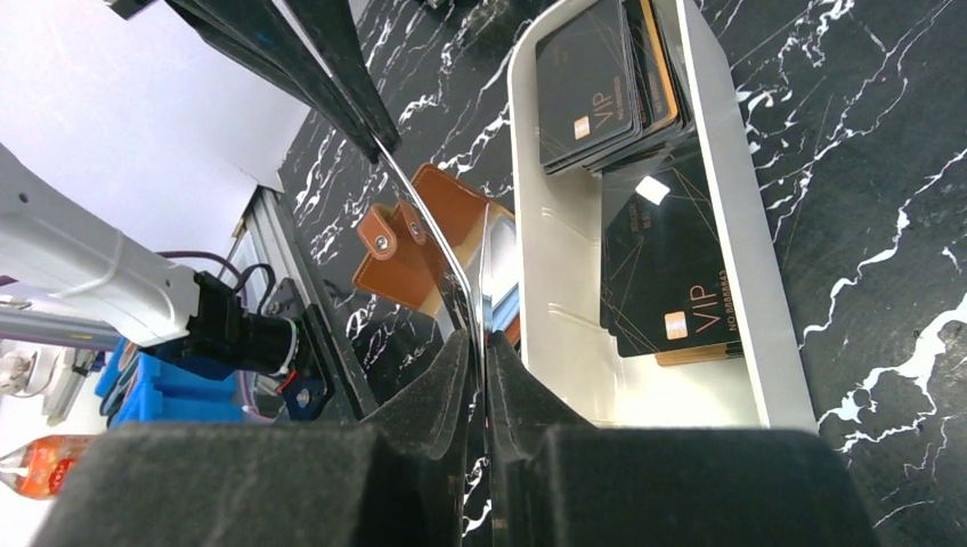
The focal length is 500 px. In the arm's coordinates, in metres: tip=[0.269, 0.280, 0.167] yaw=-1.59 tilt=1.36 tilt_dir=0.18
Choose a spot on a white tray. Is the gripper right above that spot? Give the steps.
White tray: pixel (642, 388)
Spot straight below the gripper: (679, 399)
Offset right in the image: about -0.019 m
Offset up in the image: about 0.009 m
Image right, in the arm's axes = (cos(yaw), sin(yaw)) = (cos(-1.59), sin(-1.59)) = (-0.019, -1.000)
Image up, in the arm's axes = (-sin(yaw), cos(yaw)) = (1.000, -0.019)
Move = offset right * image right + offset up * image up = -0.019 * (-0.019, -1.000) + 0.009 * (1.000, -0.019) = (0.009, 0.019) m
Goal = tip + move = (0.269, 0.280) + (0.009, 0.019) = (0.278, 0.299) m
Length of the move = sqrt(0.009^2 + 0.019^2) = 0.021 m
Lined up (within 0.02 m)? 0.021 >= 0.02, so no
